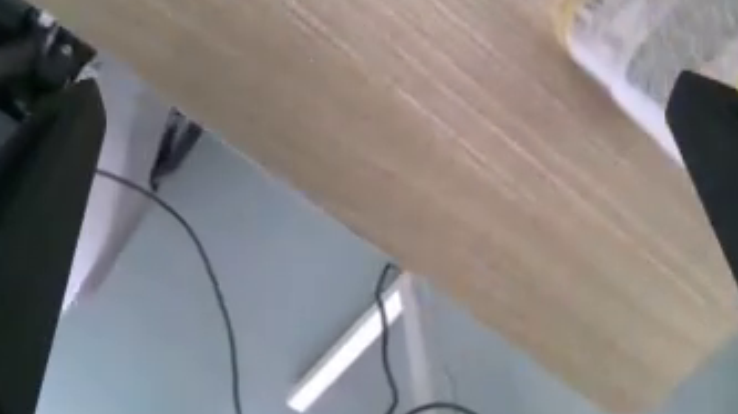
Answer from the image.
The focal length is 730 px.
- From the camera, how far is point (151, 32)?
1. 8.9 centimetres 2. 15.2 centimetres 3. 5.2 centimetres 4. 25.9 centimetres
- 4.
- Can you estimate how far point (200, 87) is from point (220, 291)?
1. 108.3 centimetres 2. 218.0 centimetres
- 1.
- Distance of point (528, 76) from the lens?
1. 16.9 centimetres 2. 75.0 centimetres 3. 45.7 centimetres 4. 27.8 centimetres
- 4.
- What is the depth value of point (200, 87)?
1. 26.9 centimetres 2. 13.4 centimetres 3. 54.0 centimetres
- 1.
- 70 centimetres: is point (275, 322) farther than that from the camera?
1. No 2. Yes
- 2.
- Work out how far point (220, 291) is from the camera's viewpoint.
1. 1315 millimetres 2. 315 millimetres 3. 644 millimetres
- 1.
